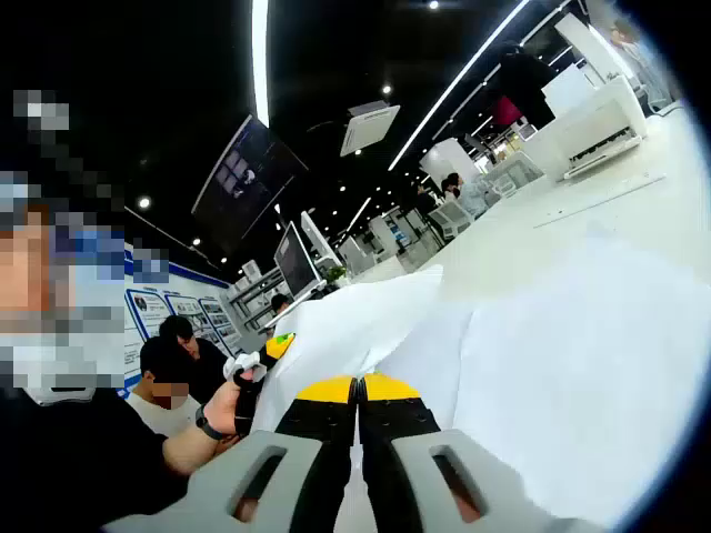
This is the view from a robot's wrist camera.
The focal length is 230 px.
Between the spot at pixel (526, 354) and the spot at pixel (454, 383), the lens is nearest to the spot at pixel (526, 354).
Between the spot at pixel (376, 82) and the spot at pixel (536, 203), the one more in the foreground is the spot at pixel (536, 203).
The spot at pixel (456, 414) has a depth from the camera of 128 millimeters.
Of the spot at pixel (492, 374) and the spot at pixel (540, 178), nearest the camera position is the spot at pixel (492, 374).
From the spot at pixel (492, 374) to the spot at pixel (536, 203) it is 532 millimeters.
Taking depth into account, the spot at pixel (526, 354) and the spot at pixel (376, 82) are 3598 millimeters apart.
